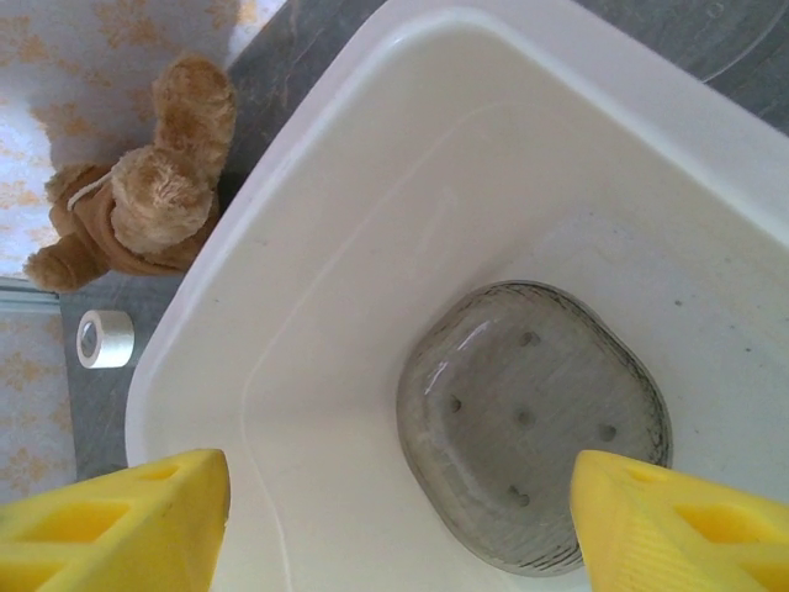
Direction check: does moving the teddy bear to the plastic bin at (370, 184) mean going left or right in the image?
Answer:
Right.
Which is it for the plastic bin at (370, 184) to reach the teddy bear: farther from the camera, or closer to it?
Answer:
Farther.
